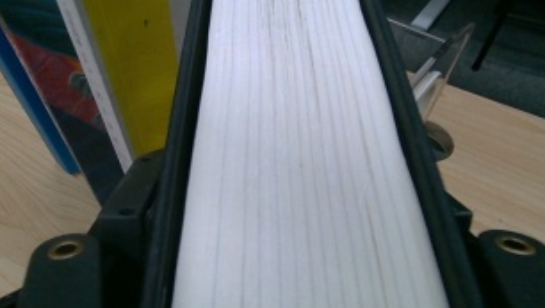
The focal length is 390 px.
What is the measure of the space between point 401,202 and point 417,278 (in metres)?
0.01

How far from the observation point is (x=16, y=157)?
12.37 inches

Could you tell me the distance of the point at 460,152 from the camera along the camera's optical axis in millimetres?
342

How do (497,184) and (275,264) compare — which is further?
(497,184)

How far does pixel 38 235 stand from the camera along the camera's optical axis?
27.0 centimetres

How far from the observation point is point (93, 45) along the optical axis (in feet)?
0.48

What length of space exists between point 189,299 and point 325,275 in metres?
0.02

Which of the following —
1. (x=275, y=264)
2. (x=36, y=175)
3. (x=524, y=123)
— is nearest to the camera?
(x=275, y=264)

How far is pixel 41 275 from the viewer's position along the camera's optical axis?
0.06 meters

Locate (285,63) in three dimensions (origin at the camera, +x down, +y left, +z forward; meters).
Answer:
(-0.022, -0.003, 0.092)

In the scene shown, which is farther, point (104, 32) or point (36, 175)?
point (36, 175)

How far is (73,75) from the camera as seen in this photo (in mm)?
193

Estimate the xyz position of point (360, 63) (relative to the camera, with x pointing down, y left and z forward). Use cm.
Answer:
(-2.1, -2.0, 9.2)

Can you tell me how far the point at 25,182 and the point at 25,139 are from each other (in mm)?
50

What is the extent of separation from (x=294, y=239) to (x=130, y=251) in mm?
31

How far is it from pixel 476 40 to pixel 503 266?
5.800 feet

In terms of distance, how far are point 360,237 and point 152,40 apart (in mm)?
141

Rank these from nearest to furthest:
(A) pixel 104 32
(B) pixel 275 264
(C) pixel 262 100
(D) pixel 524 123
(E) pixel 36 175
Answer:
(B) pixel 275 264 < (C) pixel 262 100 < (A) pixel 104 32 < (E) pixel 36 175 < (D) pixel 524 123

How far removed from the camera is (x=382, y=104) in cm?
8.5

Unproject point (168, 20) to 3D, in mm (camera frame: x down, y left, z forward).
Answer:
(-61, 48, 173)

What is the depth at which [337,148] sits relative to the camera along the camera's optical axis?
79 mm

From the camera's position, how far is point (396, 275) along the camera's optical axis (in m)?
0.07

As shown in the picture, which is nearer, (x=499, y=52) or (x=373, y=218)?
(x=373, y=218)
